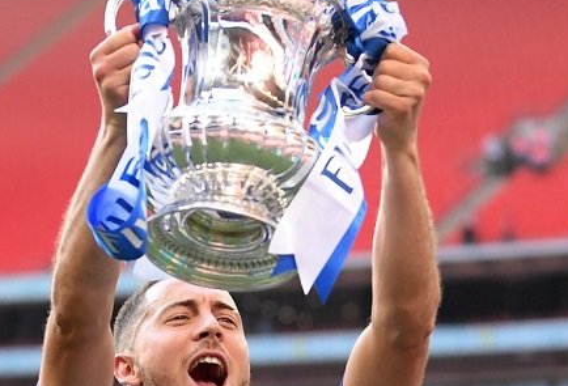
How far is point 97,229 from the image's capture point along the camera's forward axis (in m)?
2.18

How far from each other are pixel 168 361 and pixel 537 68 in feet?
63.2

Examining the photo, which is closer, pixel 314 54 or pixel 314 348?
pixel 314 54

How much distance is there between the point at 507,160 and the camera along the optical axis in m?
20.4

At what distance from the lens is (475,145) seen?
20.5 meters

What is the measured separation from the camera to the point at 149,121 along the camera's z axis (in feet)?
7.38

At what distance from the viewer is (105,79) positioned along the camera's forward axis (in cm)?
232

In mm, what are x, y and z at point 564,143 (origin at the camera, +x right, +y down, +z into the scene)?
(3583, -634, 20430)

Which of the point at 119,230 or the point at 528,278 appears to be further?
the point at 528,278

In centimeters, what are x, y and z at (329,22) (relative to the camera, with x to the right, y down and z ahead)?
(7, -27, 249)

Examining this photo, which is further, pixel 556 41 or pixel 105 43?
pixel 556 41

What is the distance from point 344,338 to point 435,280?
687 inches

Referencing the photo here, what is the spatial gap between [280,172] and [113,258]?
28 cm

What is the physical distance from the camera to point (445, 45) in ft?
72.1

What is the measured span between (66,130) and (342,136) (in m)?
20.5

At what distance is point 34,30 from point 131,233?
74.3 ft

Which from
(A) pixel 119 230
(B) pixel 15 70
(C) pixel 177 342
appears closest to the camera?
(A) pixel 119 230

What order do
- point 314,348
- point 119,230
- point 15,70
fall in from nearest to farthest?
1. point 119,230
2. point 314,348
3. point 15,70

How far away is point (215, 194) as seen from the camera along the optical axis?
229 cm

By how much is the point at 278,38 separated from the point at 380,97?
22cm

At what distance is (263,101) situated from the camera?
2395 millimetres

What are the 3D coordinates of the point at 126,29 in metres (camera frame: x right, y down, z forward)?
(-0.23, -0.24, 2.33)

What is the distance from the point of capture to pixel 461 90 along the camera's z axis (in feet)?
70.2
